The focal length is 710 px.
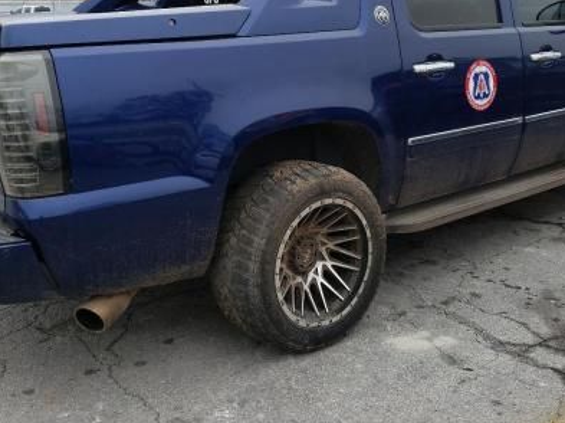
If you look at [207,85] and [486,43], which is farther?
[486,43]

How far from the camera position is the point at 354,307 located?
3.26 metres

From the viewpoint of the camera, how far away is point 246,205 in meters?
2.96

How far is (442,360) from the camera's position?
3.09 meters

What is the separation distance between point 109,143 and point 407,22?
1.60m

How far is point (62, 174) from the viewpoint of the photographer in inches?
95.9

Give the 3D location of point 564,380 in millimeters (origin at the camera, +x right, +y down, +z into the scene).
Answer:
(1127, 673, 2890)

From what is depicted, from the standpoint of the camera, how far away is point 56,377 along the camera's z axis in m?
3.09

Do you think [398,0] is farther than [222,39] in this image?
Yes

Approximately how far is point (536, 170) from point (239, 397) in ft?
8.39

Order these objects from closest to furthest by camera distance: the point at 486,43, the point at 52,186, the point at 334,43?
the point at 52,186 < the point at 334,43 < the point at 486,43

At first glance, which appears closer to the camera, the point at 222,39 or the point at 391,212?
the point at 222,39

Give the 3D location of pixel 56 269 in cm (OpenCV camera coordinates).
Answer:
(-79, 20, 254)

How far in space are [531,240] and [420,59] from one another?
1.75 m

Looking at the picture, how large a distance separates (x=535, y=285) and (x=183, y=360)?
192 centimetres

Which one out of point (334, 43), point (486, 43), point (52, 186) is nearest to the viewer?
point (52, 186)

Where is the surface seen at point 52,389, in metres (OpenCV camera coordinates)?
(-0.94, 0.72, 3.00)

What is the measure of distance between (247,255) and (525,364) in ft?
4.11

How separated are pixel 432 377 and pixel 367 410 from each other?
1.20 ft

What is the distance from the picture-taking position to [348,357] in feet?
10.3

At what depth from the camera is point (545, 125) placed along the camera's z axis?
13.4ft

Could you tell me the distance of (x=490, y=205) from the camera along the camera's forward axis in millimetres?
3893

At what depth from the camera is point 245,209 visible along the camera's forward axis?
2947 millimetres
